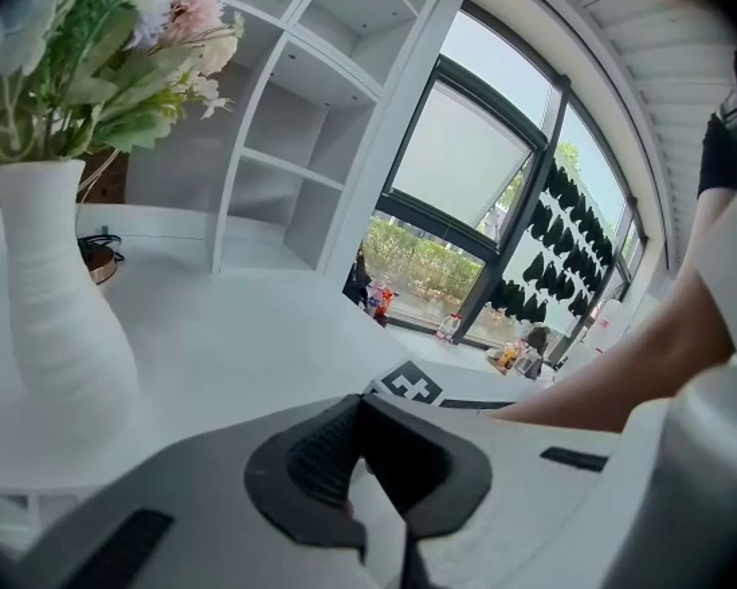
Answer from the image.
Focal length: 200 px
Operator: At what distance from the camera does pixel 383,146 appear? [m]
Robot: 0.659 metres
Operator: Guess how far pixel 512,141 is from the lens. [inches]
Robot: 38.6 inches
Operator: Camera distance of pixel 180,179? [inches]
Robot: 16.8 inches
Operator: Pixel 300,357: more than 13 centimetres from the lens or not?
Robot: Yes
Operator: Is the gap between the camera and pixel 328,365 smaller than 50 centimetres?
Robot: Yes
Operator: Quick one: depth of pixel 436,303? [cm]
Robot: 143.5 centimetres
